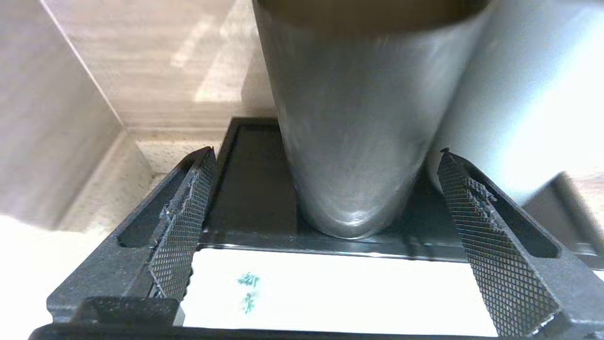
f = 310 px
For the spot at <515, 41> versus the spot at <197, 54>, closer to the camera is the spot at <515, 41>.
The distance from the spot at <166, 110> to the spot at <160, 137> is 3cm.
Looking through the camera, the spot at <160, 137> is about 28cm away.
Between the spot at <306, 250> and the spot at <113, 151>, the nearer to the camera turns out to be the spot at <306, 250>.
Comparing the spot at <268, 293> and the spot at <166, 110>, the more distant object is the spot at <166, 110>.
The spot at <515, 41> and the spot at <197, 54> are 20cm apart.
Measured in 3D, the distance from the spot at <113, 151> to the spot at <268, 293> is 20cm.
